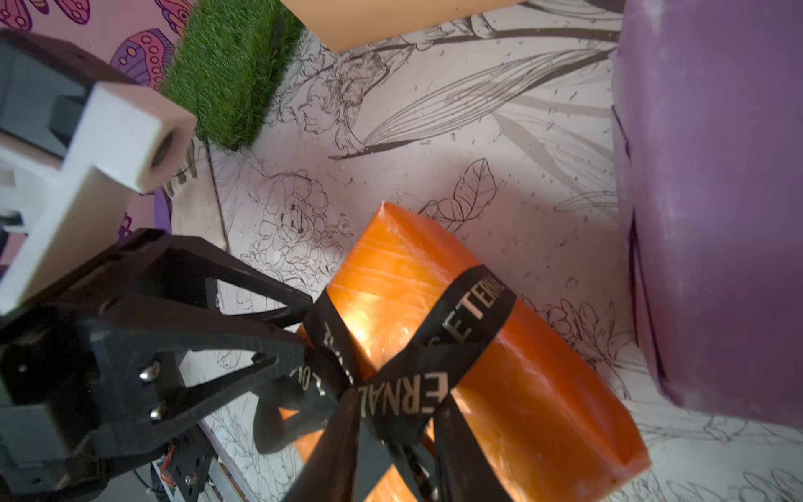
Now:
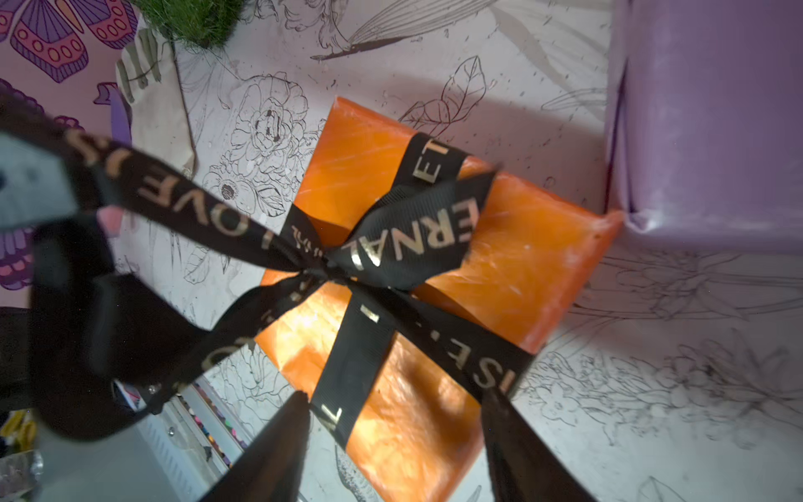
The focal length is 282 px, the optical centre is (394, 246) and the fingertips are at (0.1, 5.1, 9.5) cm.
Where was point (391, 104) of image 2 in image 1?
[405, 201]
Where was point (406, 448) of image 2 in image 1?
out of view
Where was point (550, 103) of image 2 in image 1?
[562, 204]
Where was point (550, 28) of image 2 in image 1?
[553, 133]
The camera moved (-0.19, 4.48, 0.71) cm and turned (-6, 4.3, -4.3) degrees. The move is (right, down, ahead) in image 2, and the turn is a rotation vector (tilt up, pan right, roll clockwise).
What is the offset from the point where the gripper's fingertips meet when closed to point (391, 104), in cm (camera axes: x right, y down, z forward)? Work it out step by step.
In image 1: (405, 201)
Lens distortion: small, but non-square pixels can throw off triangulation
Depth ≈ 21.9 cm
Right of the camera ≈ -0.2 cm
Down from the camera ≈ -10.2 cm
From the fingertips = (right, down, depth) − fingertips = (-0.2, -10.2, 21.9) − (0.1, 5.1, 9.5) = (-0.3, -15.3, 12.4) cm
Would the fingertips close on that exact spot? no
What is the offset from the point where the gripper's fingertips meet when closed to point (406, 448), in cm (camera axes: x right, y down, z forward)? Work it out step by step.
In image 1: out of view, so can't triangulate
Depth ≈ 11.5 cm
Right of the camera ≈ 0.5 cm
Down from the camera ≈ 7.7 cm
From the fingertips = (right, down, depth) − fingertips = (0.5, 7.7, 11.5) − (0.1, 5.1, 9.5) = (0.4, 2.6, 2.0) cm
Would the fingertips close on that exact spot? no
